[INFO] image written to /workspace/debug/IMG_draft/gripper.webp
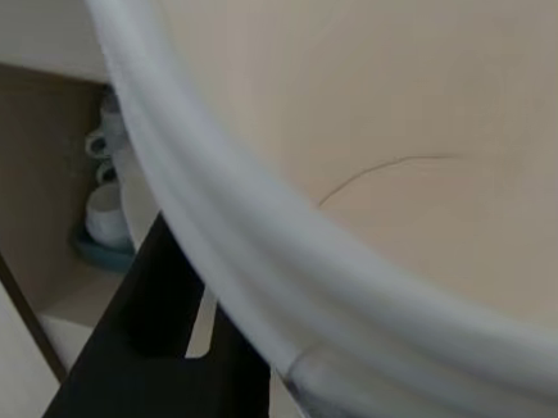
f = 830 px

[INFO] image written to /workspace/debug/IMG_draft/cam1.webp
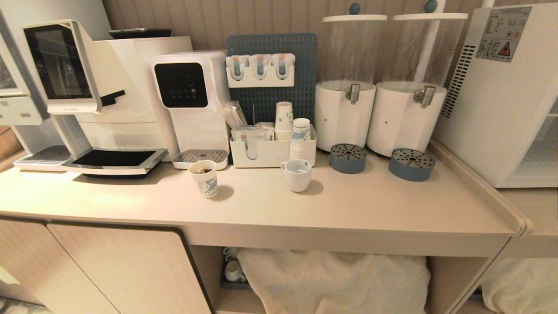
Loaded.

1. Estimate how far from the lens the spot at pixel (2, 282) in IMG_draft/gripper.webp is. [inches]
39 inches
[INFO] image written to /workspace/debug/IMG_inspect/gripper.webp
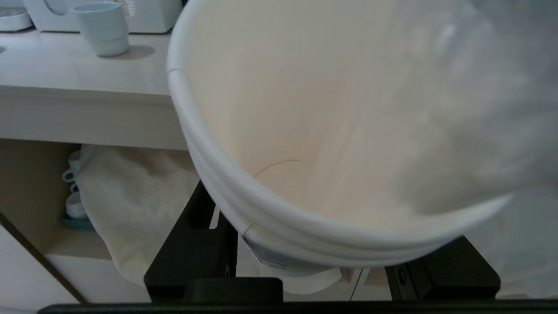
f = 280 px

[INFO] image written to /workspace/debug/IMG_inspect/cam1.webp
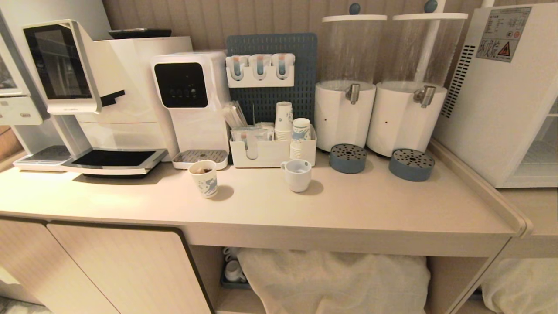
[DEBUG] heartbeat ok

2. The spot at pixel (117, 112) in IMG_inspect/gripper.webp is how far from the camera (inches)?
17 inches
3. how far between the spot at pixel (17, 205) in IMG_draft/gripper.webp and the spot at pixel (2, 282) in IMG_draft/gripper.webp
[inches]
3 inches
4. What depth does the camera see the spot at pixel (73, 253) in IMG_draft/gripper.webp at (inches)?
43 inches
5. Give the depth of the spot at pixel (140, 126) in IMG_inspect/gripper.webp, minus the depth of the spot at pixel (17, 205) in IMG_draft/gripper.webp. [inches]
-21 inches
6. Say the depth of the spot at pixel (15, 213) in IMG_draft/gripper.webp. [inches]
39 inches
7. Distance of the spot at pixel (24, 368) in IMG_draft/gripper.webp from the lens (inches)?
45 inches
